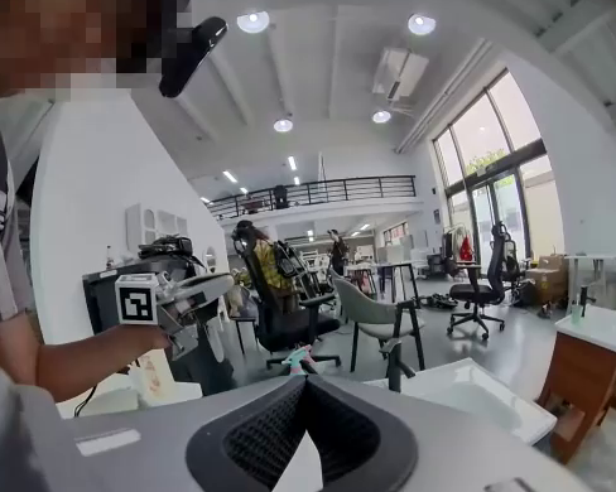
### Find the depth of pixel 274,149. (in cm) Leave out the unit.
700.7

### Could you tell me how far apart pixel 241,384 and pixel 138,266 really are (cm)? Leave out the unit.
120.9

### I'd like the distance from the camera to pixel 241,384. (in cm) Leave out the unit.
129.1

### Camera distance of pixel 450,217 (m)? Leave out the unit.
5.129

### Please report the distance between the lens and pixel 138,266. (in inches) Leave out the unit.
31.3

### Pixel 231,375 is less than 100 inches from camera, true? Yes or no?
yes

